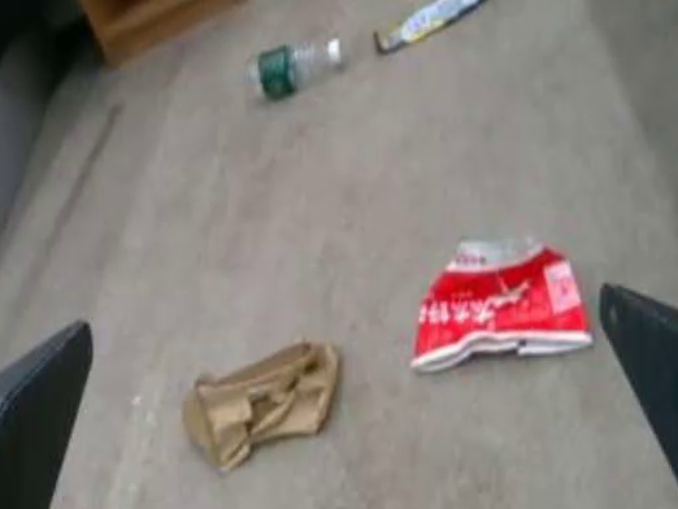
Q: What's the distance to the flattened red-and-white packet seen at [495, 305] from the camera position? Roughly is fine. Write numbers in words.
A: Sixty-four centimetres.
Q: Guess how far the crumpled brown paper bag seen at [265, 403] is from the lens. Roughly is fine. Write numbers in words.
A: Sixty-six centimetres.
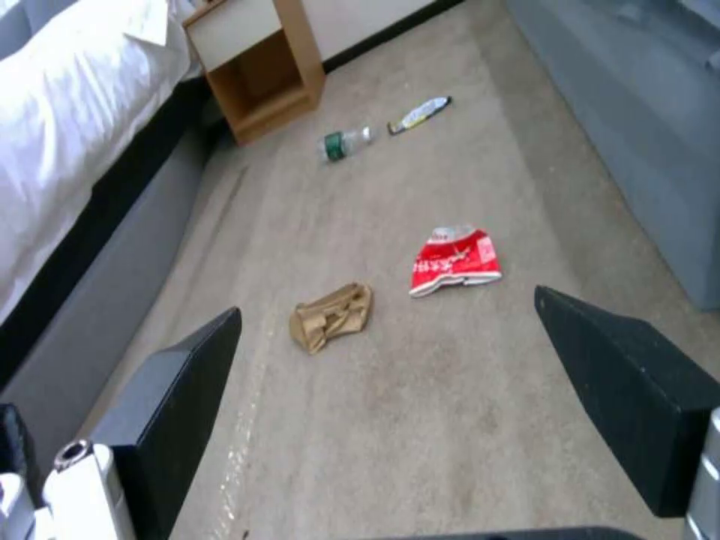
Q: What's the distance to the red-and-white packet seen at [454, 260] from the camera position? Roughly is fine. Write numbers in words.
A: Sixty-nine centimetres.
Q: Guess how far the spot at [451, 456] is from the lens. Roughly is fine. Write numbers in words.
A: Fifty-one centimetres.
